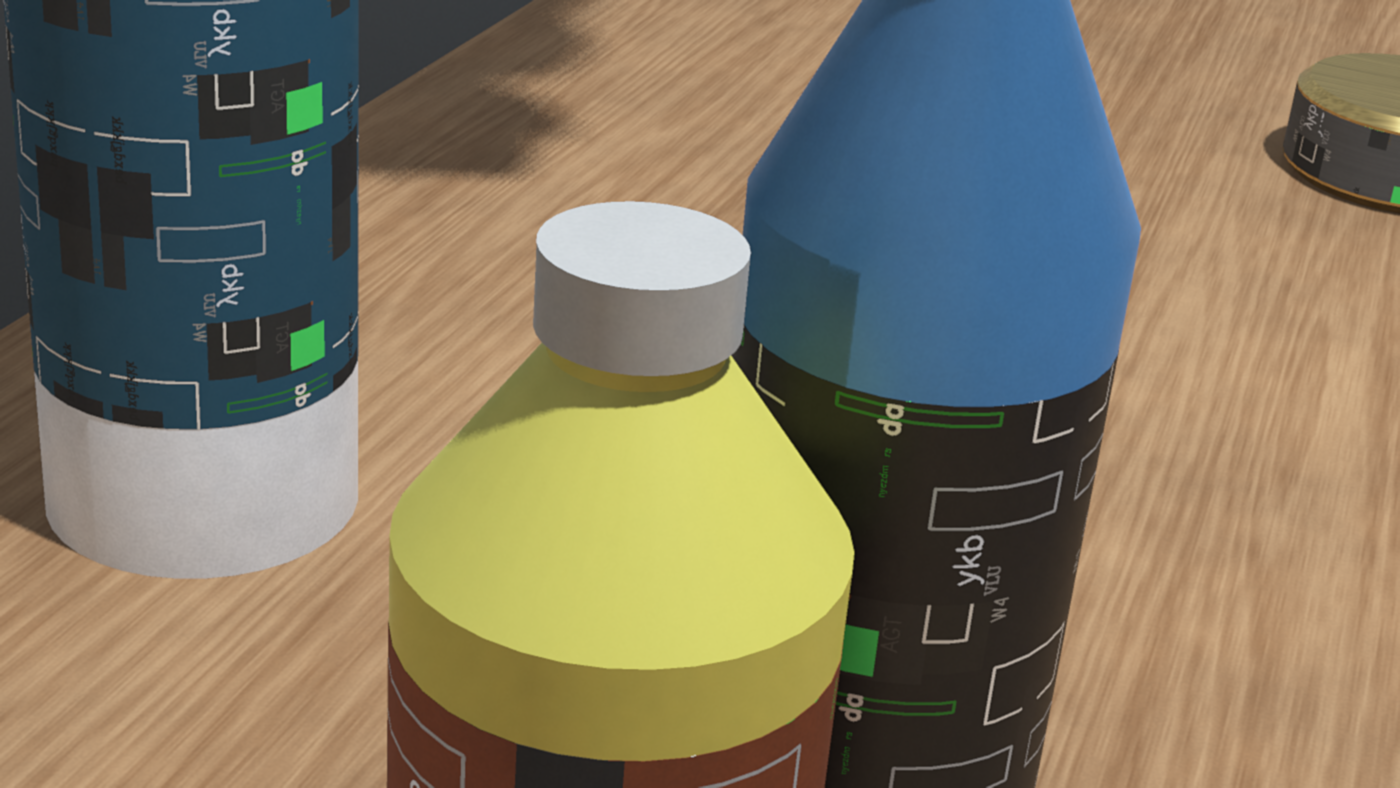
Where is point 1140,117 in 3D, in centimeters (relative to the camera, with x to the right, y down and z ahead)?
(17.3, -10.9, 82.2)

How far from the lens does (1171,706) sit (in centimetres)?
47.3

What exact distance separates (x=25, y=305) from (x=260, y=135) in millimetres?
1792

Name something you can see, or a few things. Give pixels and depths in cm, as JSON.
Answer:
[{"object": "bottle", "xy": [619, 544], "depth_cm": 28.6}]

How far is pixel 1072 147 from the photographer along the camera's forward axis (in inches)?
12.71

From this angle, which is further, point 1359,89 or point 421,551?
point 1359,89

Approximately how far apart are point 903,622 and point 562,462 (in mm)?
83

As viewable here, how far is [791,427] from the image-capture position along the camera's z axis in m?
0.340

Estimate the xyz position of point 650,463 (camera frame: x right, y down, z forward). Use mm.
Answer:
(-7, 10, 288)

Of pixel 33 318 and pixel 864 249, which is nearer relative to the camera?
pixel 864 249

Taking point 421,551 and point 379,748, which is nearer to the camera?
point 421,551

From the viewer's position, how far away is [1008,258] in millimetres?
318

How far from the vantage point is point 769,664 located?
29.3cm

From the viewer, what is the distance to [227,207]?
0.447 meters

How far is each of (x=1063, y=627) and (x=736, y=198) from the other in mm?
367

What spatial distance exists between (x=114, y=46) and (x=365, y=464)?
14.8 centimetres

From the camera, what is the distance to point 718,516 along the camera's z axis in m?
0.290

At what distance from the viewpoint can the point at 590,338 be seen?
0.284 metres
